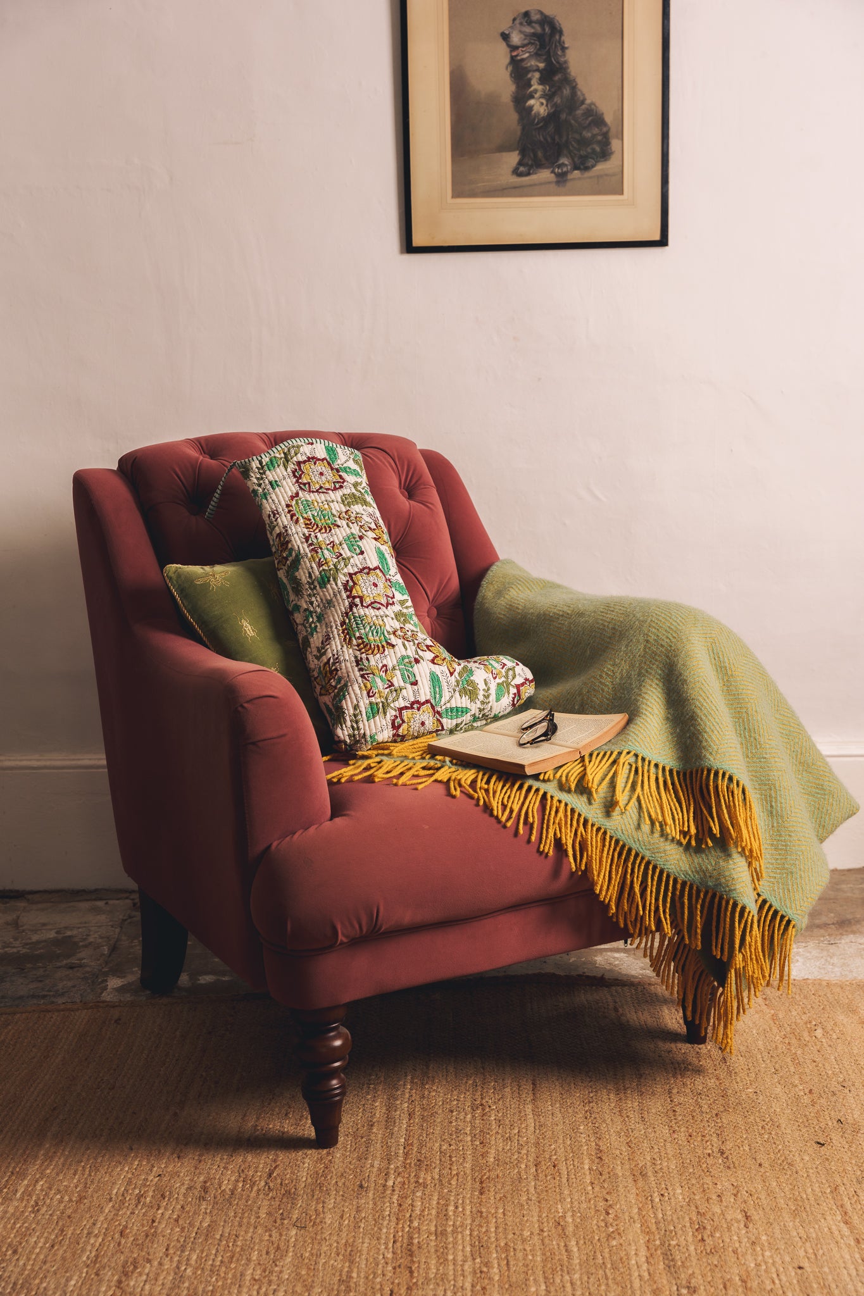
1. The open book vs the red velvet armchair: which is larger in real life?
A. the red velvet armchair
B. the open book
A
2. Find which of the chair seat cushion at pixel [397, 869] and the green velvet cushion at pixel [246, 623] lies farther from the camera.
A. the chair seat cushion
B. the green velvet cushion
B
